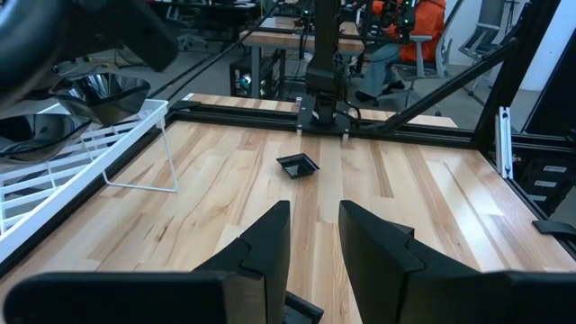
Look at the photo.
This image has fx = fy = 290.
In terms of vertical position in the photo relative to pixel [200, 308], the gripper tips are further up.
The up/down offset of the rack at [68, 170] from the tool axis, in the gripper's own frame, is 4.4 cm down.
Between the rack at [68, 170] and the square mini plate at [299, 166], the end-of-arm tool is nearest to the rack.
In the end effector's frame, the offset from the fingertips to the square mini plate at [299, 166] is 0.6 cm right, 13.6 cm down and 42.4 cm forward.
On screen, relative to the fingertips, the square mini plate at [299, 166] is higher.
